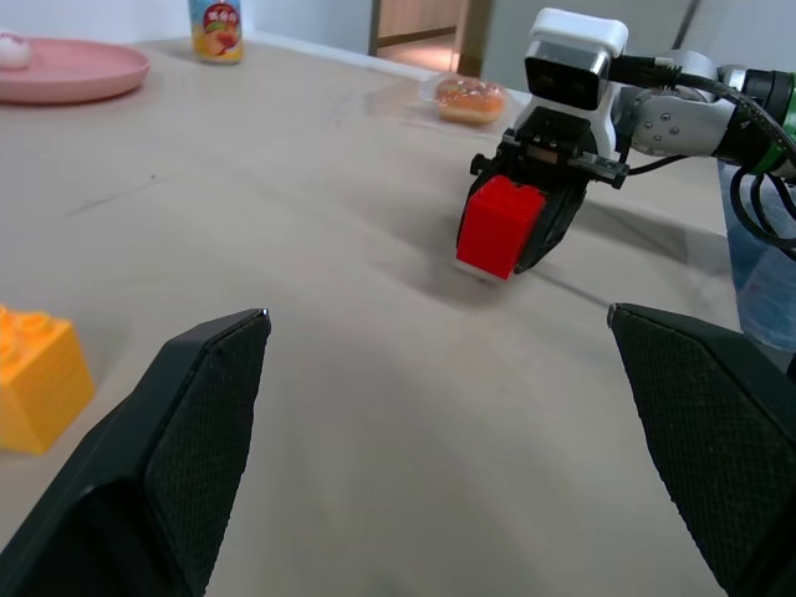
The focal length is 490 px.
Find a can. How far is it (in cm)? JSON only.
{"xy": [217, 36], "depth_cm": 62.6}
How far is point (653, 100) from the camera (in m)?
0.31
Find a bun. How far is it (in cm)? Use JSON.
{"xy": [465, 100], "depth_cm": 53.6}
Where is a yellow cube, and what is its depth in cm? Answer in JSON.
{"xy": [45, 379], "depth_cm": 16.7}
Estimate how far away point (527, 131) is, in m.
0.29
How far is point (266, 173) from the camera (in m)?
0.38
